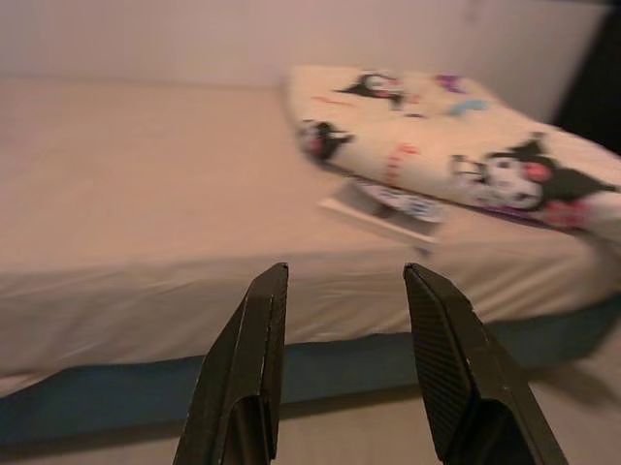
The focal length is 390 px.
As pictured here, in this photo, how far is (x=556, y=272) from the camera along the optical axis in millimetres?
687

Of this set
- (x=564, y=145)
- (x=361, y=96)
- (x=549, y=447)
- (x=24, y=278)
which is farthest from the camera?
(x=361, y=96)

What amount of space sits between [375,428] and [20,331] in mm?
683

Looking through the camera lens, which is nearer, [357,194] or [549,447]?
[549,447]

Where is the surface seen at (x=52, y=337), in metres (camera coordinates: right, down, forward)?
(-0.356, 0.152, 0.536)

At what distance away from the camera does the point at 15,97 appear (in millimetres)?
931

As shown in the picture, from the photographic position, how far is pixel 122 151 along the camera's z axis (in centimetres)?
79.7

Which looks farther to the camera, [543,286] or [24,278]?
[543,286]

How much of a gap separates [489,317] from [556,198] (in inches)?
9.20

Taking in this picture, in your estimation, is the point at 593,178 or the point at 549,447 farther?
the point at 593,178

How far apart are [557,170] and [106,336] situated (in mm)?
763

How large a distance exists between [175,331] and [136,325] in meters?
0.054

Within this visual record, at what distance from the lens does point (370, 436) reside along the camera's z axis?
828 mm

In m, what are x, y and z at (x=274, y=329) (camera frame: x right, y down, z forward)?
(-0.008, 0.021, 0.080)

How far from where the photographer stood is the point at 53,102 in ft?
3.075

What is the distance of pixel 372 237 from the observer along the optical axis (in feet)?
2.029

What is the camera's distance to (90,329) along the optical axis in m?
0.541

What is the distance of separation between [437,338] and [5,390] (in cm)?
70.5

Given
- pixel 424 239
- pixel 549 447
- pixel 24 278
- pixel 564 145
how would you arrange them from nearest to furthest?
pixel 549 447, pixel 24 278, pixel 424 239, pixel 564 145

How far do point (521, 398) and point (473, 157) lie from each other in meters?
0.719

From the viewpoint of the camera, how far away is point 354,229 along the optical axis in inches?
24.88

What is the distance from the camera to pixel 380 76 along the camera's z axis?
3.852 ft

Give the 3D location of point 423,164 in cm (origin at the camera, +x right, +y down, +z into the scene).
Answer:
(20.5, -11.6, 72.4)
